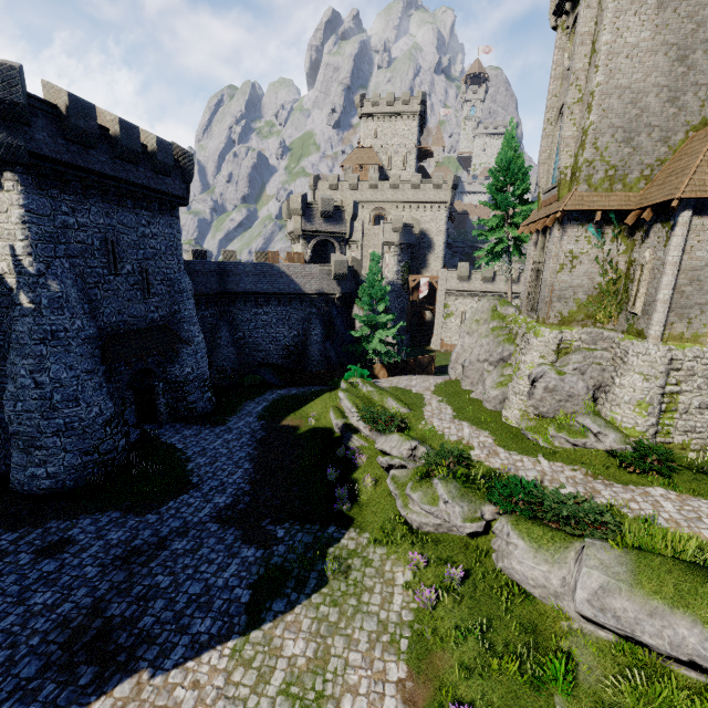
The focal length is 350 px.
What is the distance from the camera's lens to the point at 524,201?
27.3m

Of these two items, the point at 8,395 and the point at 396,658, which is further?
the point at 8,395

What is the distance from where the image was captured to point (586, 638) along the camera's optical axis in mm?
9008

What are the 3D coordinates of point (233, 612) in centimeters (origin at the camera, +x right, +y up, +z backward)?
(-352, -758, -1039)

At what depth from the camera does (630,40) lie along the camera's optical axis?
15.2 meters

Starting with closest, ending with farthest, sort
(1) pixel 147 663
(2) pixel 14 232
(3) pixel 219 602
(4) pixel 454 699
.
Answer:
(4) pixel 454 699
(1) pixel 147 663
(3) pixel 219 602
(2) pixel 14 232

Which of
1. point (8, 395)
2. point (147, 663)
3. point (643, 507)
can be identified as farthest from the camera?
point (8, 395)

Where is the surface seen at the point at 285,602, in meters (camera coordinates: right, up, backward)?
(-2.07, -7.54, -10.75)

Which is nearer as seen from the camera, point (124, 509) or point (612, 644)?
point (612, 644)

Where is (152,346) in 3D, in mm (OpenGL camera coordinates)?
(-11727, 418, -20562)

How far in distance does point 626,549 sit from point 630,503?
348 cm

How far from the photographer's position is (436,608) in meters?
10.5

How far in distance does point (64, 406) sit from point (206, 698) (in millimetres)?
13424

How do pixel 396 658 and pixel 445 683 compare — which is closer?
pixel 445 683

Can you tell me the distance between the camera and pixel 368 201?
52.1 meters

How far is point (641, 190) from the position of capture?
16.4 meters

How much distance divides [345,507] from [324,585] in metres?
4.08

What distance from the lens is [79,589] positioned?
11297 millimetres

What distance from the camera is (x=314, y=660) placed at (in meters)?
9.19

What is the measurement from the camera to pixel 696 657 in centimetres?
716

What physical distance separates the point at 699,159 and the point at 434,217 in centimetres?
3966

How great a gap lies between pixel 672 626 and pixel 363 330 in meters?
24.7

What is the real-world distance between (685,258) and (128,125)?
84.7 feet
